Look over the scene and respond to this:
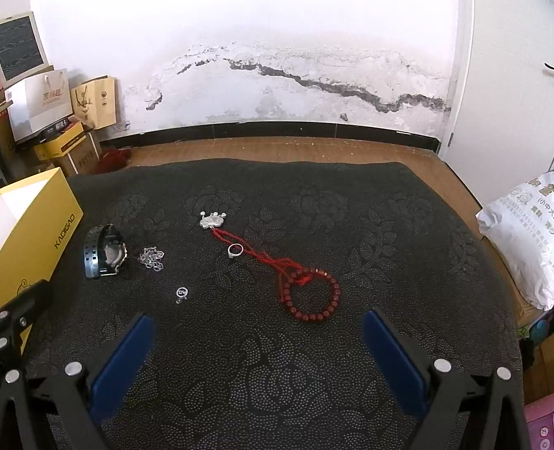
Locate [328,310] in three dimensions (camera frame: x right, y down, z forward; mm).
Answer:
(55, 88, 252)

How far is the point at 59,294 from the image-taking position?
9.77 inches

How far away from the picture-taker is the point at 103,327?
225 mm

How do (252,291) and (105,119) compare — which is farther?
(105,119)

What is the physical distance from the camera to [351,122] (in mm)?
1519

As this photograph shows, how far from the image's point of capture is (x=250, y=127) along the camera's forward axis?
60.82 inches

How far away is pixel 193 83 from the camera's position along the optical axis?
132.3 centimetres

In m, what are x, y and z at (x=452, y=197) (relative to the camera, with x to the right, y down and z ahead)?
(1.003, -0.174, 1.194)

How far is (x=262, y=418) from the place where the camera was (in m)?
0.17

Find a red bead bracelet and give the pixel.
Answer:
(311,298)

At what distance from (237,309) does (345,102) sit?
153.8cm

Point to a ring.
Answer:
(235, 250)

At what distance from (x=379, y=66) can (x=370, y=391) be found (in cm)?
164.4

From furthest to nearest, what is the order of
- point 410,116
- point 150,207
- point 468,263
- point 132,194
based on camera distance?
1. point 410,116
2. point 132,194
3. point 150,207
4. point 468,263

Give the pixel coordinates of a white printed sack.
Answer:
[539, 236]

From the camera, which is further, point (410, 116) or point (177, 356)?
point (410, 116)

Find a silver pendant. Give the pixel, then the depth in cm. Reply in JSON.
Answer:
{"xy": [212, 220], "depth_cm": 34.7}

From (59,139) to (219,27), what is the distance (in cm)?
108.0

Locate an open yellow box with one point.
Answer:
(15,236)

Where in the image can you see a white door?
[526, 74]

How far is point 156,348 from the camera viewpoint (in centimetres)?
21.6

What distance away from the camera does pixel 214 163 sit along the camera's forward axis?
18.67 inches

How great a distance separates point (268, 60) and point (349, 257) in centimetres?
138.6
